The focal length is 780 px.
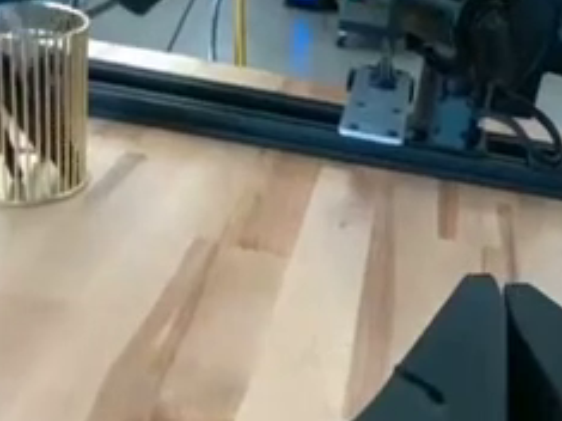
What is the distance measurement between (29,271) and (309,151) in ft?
0.777

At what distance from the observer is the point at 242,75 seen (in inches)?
27.84

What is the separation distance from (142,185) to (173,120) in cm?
10.0

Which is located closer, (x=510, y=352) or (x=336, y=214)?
(x=510, y=352)

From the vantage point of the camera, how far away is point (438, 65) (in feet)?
1.820

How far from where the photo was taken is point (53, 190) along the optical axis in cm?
49.7

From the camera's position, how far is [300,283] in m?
0.436

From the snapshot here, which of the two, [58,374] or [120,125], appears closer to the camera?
[58,374]

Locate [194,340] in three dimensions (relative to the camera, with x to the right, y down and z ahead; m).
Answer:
(-0.038, 0.062, 0.386)

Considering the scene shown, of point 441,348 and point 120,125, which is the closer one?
point 441,348

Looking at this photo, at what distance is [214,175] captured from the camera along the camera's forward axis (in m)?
0.547

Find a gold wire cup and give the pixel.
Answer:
(15,101)

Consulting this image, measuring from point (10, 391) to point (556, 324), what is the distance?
0.302 m

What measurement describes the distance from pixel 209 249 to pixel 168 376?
0.111 meters

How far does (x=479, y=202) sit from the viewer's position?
55.8cm

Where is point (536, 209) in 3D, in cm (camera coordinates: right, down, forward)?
(19.1, 0.0, 55.5)

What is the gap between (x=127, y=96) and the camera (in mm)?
613

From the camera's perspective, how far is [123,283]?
0.423 m
